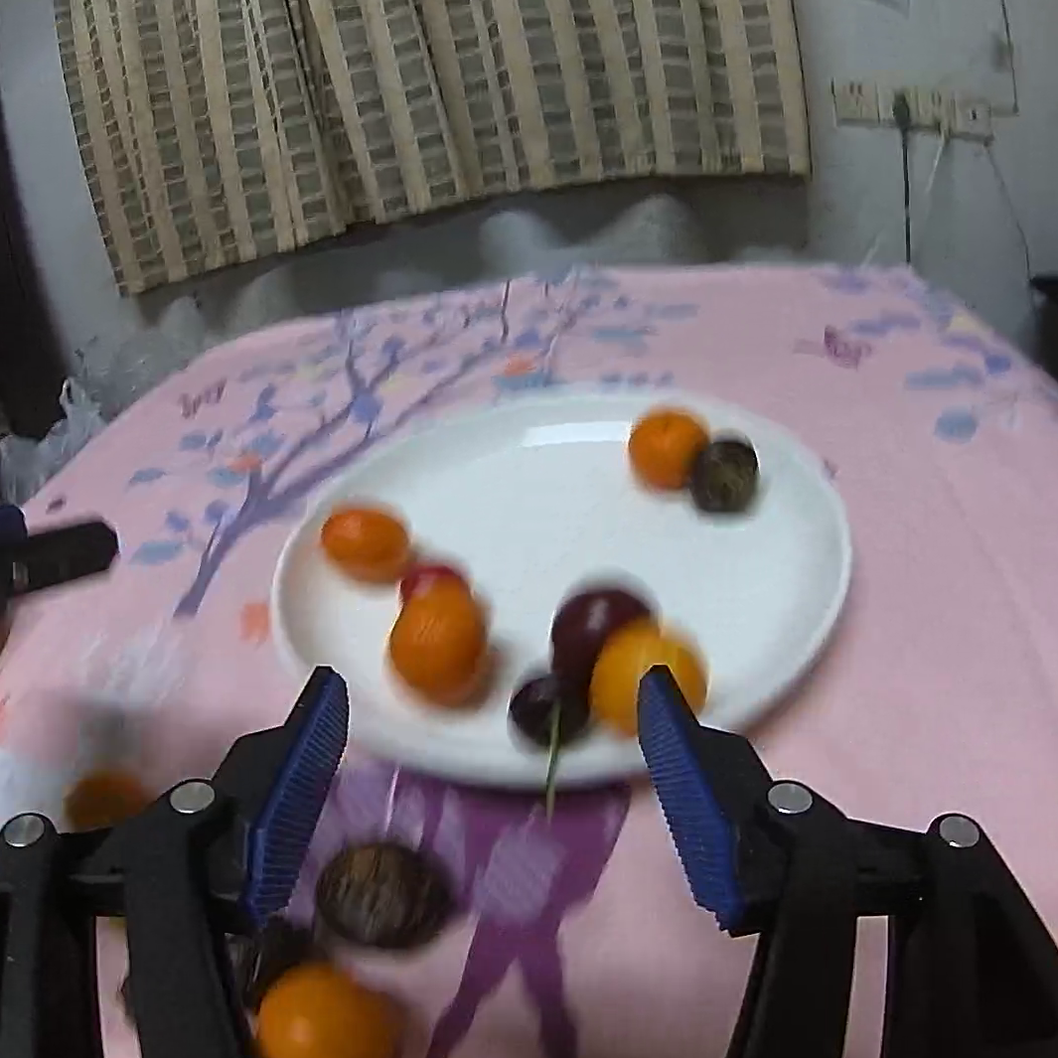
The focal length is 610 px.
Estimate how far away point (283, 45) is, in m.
0.728
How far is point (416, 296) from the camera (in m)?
1.136
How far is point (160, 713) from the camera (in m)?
0.253
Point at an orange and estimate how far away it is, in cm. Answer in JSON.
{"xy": [328, 1032], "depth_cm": 11.1}
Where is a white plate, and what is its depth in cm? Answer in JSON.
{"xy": [527, 490], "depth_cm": 33.9}
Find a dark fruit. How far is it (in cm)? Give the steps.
Location: (725, 477)
Endpoints: (724, 438), (724, 514)
Size in pixels = 514 - 438 = 76 px
True size: about 3.6 cm
Distance = focal length * true size / size in pixels = 610 * 3.6 / 76 = 28.9 cm
